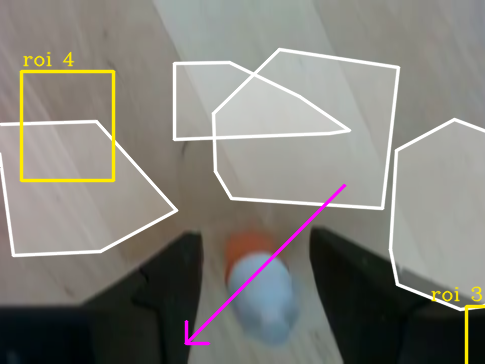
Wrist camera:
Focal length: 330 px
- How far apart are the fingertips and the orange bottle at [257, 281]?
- ~2.4 cm
